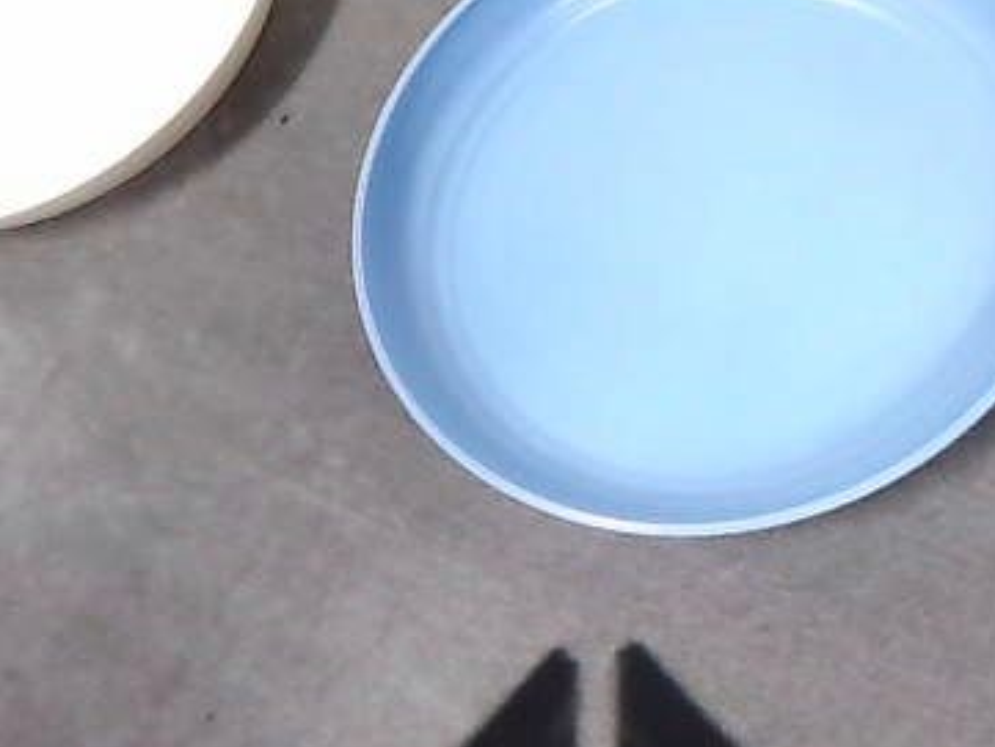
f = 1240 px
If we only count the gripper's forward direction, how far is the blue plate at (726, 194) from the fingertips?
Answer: ~0.246 metres.
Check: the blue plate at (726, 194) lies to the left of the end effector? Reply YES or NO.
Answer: NO.
